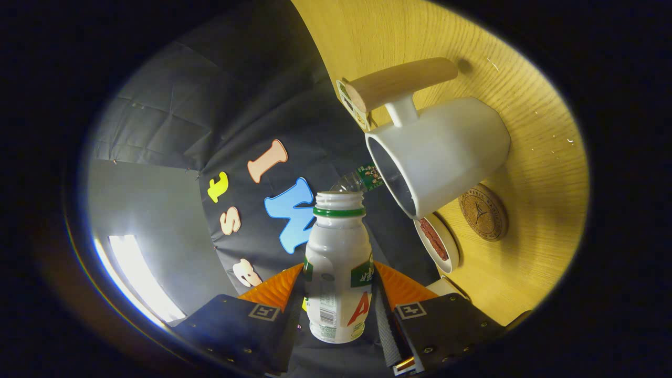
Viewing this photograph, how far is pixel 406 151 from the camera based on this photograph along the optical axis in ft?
0.23

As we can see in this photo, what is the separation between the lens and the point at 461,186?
7.5 cm

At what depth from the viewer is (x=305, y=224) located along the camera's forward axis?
0.80 meters

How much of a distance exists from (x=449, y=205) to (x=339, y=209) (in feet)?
0.56

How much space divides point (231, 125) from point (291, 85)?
1.588 ft

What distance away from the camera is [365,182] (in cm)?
31.8

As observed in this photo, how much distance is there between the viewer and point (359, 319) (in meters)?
0.10

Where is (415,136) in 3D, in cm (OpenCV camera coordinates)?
(3.5, -3.2, 7.2)

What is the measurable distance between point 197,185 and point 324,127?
1.30 meters

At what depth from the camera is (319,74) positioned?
0.75m

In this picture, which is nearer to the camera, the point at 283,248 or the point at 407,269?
the point at 407,269

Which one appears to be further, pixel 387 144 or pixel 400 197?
pixel 400 197

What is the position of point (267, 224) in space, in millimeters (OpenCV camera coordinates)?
(-402, 180, 867)

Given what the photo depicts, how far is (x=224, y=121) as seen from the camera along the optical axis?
81.1 centimetres

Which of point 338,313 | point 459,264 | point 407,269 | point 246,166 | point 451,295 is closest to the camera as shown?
point 451,295

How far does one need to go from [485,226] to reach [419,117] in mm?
133

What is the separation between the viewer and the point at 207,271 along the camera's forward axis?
1.09 meters

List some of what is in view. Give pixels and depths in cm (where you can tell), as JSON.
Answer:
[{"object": "cup", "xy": [446, 152], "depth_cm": 6.9}, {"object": "bottle", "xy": [338, 267], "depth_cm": 9.9}, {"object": "wooden handle", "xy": [401, 81], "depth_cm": 5.6}, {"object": "round brown coaster", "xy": [483, 211], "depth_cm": 11.7}, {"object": "small white dish", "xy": [439, 242]}, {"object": "wooden tabletop", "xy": [530, 152]}]
